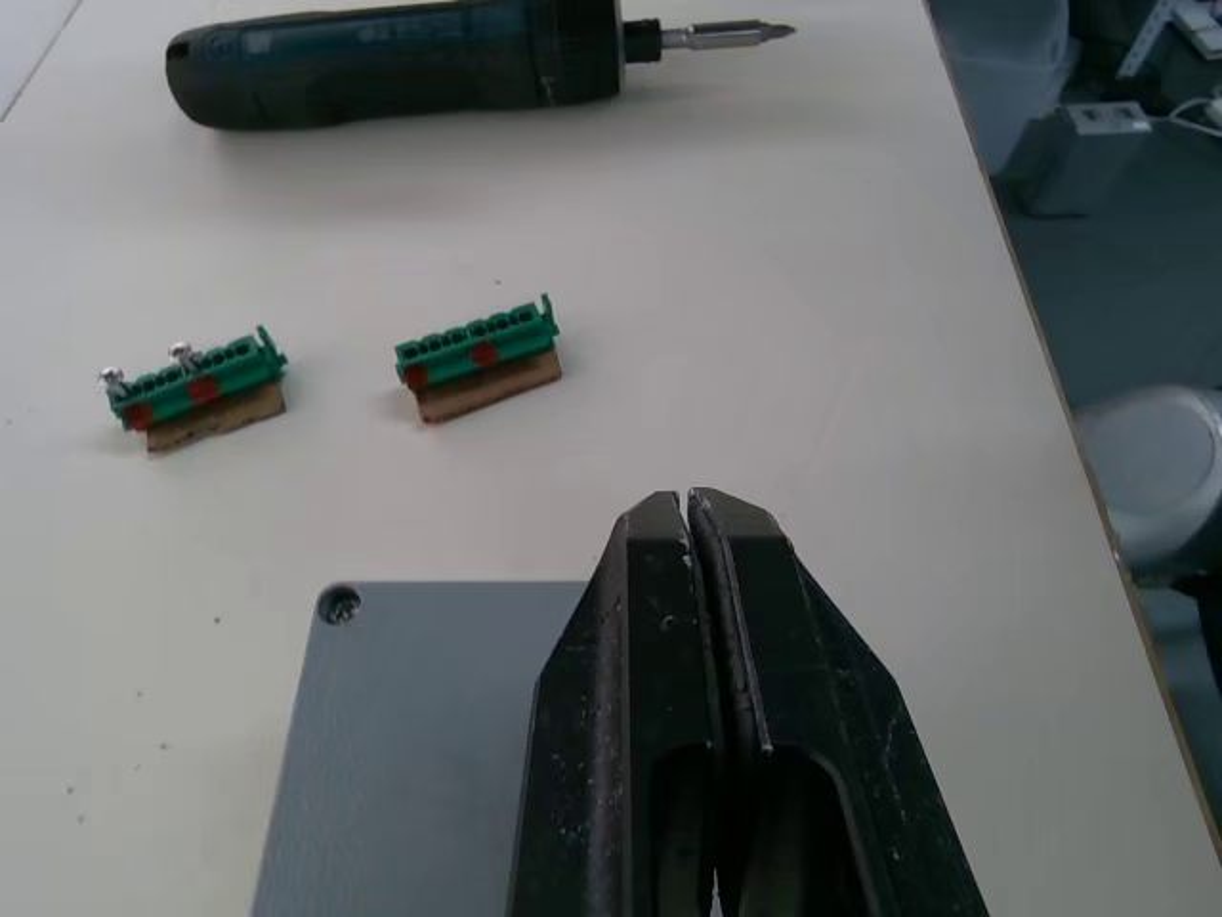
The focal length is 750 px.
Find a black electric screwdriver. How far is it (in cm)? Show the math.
Pixel: (308, 67)
Opposite edges: (169, 81), (793, 29)
Size in the image = √((793 - 169)² + (81 - 29)²) = 626 px
Actual size ≈ 23.2 cm
Distance from the camera = focal length × actual size / size in the image = 750 × 23.2 / 626 = 27.8 cm
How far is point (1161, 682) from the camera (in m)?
0.176
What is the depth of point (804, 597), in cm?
6.9
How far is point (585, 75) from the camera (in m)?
0.276
